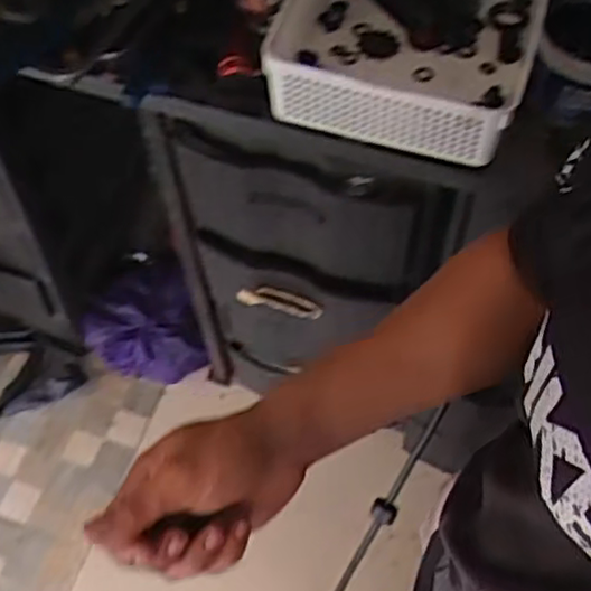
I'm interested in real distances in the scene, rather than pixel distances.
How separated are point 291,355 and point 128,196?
0.441 m

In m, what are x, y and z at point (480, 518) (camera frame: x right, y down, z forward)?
(0.118, 0.142, 0.510)

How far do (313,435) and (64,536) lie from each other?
1.131 meters

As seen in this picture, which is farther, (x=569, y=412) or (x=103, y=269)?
(x=103, y=269)

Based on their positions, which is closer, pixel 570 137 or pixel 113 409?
pixel 570 137

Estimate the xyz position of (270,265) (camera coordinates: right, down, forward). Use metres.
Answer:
(-0.034, -0.040, 1.063)

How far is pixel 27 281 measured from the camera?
147.1 cm

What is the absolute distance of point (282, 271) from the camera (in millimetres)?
1063

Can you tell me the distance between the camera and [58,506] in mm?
1555

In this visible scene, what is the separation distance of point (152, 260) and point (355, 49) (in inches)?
36.58

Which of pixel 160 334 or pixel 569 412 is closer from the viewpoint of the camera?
pixel 569 412

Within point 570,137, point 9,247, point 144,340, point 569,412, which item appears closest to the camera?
point 569,412

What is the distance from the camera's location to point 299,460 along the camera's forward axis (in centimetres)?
50.2

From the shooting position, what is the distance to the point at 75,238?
58.23 inches

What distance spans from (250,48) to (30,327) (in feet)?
3.203

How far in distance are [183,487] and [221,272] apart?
0.701 meters

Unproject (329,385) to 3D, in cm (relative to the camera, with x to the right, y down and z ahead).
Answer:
(2.2, 5.7, 50.6)

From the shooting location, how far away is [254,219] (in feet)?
3.235

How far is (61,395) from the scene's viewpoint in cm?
160.6

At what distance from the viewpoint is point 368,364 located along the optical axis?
513mm

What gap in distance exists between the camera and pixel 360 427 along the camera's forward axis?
52.0 cm

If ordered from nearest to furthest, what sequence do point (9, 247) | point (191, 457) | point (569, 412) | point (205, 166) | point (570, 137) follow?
point (569, 412), point (191, 457), point (570, 137), point (205, 166), point (9, 247)

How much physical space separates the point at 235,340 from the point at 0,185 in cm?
45.8
